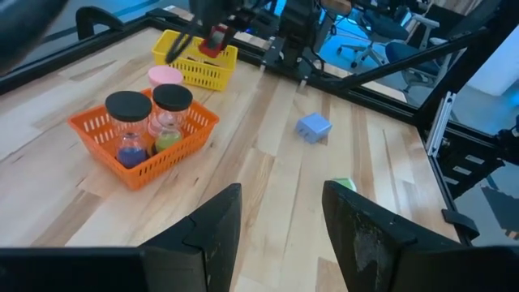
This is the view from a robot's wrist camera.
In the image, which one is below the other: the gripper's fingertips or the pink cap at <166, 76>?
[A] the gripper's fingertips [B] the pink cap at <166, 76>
[A] the gripper's fingertips
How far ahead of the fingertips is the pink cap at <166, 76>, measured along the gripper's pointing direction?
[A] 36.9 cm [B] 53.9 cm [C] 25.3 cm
[C] 25.3 cm
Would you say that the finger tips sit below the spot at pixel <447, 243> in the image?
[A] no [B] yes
[A] no
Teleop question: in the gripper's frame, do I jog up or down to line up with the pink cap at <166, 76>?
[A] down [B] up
[B] up
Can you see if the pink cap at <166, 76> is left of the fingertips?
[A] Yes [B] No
[A] Yes
